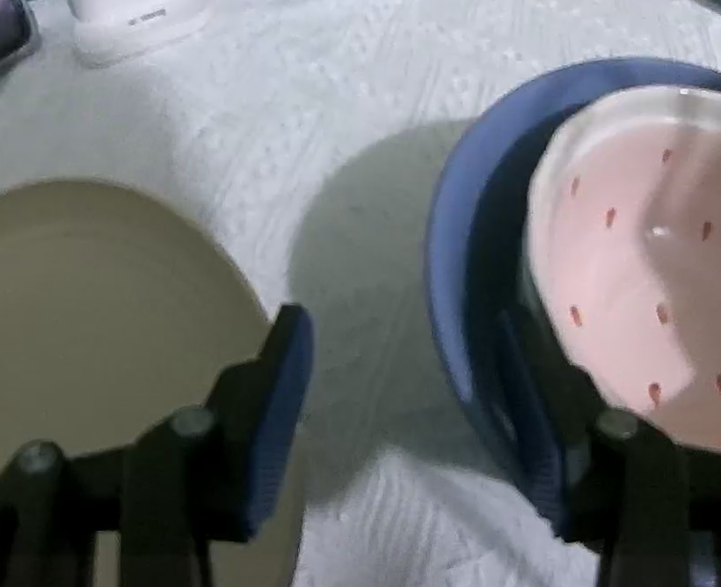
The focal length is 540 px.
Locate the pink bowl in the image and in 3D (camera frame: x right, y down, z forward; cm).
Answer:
[710, 269], at (12.3, -0.3, 16.2)

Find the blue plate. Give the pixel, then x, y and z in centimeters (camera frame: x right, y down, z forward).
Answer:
(462, 237), at (2.4, -1.3, 12.6)

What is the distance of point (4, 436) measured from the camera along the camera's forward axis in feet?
0.564

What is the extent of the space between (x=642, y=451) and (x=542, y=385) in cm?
2.4

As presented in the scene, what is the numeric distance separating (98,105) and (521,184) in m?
0.255

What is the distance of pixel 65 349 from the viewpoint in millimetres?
185

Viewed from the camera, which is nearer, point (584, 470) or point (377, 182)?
point (584, 470)

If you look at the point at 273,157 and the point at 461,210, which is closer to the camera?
the point at 461,210

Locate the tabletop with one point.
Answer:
(369,111)

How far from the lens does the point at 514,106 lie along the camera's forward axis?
0.142m

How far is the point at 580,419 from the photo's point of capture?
0.083 m

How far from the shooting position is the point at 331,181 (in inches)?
9.47

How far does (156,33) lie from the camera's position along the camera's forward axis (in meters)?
0.301

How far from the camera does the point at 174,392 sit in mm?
177

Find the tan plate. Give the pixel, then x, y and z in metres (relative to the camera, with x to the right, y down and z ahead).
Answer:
(52, 368), at (-0.118, 0.034, 0.184)

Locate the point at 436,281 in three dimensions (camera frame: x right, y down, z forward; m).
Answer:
(0.017, -0.003, 0.118)

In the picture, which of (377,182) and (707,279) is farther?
(377,182)

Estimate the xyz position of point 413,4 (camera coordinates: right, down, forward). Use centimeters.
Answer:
(3.3, -18.7, 31.5)

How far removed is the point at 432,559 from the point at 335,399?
0.215ft

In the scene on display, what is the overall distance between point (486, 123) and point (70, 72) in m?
0.291

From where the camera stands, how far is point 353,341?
20.0 cm
